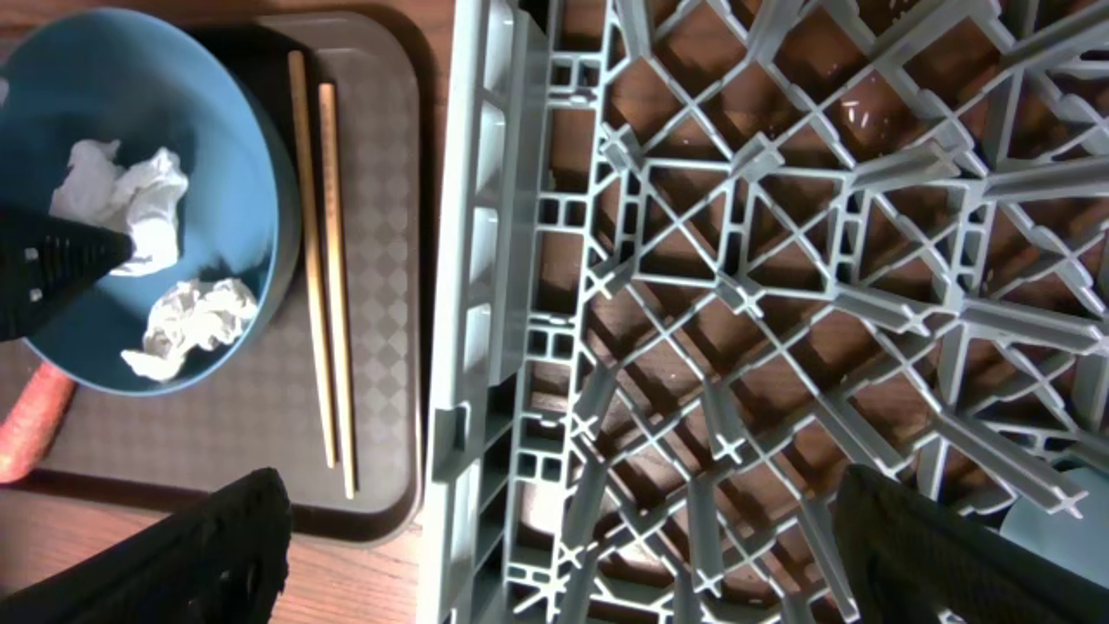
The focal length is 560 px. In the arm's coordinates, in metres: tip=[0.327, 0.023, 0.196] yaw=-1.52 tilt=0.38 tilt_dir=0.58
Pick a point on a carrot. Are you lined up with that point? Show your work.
Carrot: pixel (28, 427)
Going straight down, the gripper lands at: (629, 338)
Gap right in the image ≈ -0.383 m
Gap up in the image ≈ -0.069 m
Image right, in the arm's axes = (cos(yaw), sin(yaw)) = (cos(-1.52), sin(-1.52)) = (0.051, -0.999)
Image up, in the arm's axes = (-sin(yaw), cos(yaw)) = (0.999, 0.051)
Move = gap right × image right + gap up × image up = -0.383 × (0.051, -0.999) + (-0.069) × (0.999, 0.051) = (-0.088, 0.379) m
Target = tip + move = (0.327, 0.023) + (-0.088, 0.379) = (0.239, 0.402) m
Length of the move = √((-0.088)² + 0.379²) = 0.389 m
Lined up (within 0.02 m)? 0.389 ≥ 0.02, so no
